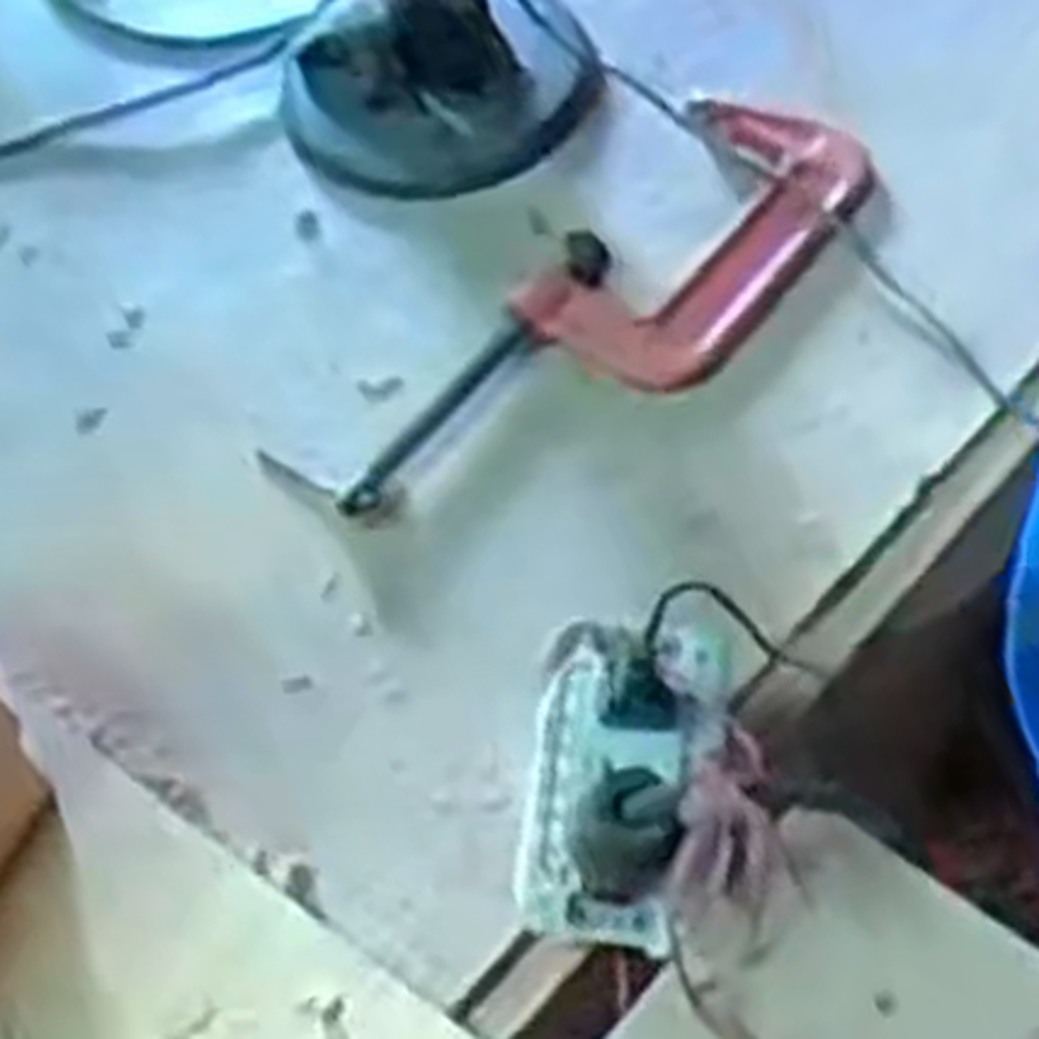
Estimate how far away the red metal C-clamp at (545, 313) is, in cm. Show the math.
Edges: (356, 521), (838, 129)
Actual span ≈ 26.7 cm
Apparent span = √((838 - 356)² + (521 - 129)²) = 621 px
Focal length ≈ 1870 px
Distance = focal length · actual span / apparent span = 1870 · 26.7 / 621 = 80.4 cm
